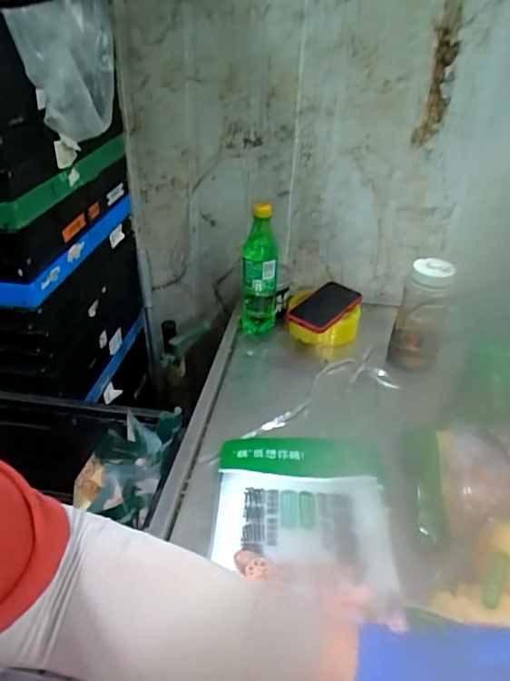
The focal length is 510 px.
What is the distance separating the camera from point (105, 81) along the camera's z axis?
0.716 metres

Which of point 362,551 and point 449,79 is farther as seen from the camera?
point 449,79

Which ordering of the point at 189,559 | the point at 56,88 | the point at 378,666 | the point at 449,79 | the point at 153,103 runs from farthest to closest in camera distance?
the point at 153,103, the point at 449,79, the point at 56,88, the point at 189,559, the point at 378,666

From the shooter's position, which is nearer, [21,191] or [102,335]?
[21,191]

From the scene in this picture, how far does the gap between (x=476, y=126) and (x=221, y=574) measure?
31.82 inches

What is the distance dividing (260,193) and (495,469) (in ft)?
2.169

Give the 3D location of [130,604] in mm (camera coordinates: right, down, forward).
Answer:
(-75, 159, 311)

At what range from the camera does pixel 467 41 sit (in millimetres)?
751

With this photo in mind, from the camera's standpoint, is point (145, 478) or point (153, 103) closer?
point (145, 478)

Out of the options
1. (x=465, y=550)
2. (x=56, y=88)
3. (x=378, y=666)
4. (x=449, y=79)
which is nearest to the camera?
(x=378, y=666)

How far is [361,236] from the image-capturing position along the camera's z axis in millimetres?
1010

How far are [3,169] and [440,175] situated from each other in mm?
702

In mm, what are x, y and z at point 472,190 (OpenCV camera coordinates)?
(388, -268, 919)

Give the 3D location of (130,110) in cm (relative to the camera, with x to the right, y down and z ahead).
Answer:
(-22.4, -41.4, 92.5)

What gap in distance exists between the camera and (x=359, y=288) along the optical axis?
1.043m

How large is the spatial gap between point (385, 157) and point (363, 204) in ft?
0.309

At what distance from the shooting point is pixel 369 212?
3.210 ft

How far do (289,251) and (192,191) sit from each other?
0.226m

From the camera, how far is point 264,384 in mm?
856

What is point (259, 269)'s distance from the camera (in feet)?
2.877

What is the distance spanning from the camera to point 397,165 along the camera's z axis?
90.5cm

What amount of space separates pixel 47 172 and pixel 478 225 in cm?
74.6

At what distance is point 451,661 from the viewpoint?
299 mm
